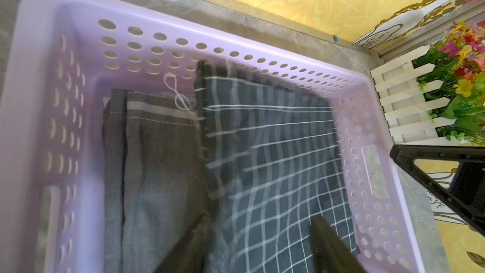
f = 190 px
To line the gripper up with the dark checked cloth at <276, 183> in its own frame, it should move 2 cm right and 5 cm down.
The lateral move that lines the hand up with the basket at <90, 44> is 11 cm left.
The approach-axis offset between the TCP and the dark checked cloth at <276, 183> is 8 cm.
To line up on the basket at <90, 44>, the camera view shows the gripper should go up.
